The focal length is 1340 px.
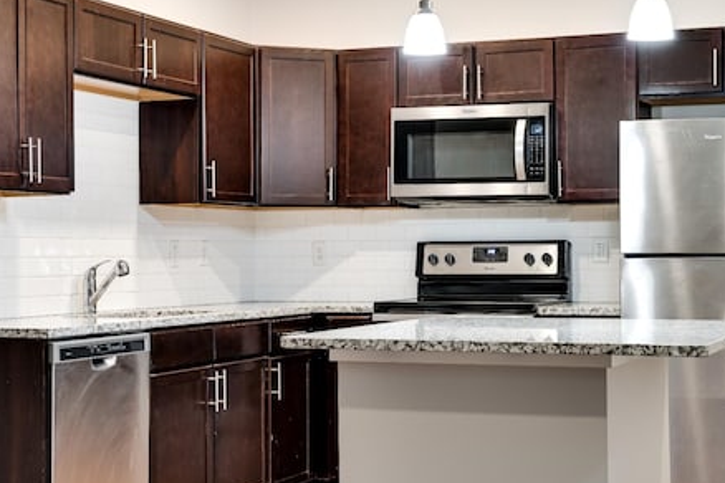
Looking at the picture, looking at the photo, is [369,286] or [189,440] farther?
[369,286]

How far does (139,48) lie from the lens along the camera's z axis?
5.29 m

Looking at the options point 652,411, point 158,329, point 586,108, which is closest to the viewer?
point 652,411

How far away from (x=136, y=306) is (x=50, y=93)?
139 centimetres

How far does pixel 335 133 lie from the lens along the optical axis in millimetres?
6354

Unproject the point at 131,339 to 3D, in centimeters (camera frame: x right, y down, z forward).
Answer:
(-81, 35, 471)

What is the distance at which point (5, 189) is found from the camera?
15.0 feet

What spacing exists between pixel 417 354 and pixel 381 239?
2.96 m

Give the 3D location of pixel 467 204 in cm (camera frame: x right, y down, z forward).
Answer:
(50, -18, 635)

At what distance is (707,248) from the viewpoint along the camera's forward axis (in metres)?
5.41

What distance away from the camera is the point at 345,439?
12.7ft

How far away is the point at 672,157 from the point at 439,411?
7.14 ft

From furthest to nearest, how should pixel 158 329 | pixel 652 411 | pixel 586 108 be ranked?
1. pixel 586 108
2. pixel 158 329
3. pixel 652 411

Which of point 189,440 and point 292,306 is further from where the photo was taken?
point 292,306

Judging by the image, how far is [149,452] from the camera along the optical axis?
4849 mm

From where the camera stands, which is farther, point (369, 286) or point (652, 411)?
point (369, 286)

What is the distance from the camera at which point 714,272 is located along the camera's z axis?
17.7 ft

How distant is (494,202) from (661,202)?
0.96 m

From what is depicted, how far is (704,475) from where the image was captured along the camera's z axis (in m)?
5.44

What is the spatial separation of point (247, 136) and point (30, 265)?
138 cm

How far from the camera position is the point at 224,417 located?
212 inches

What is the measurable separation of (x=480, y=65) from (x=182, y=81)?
1.39 m

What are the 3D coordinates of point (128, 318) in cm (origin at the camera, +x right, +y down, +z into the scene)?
(-89, 29, 511)
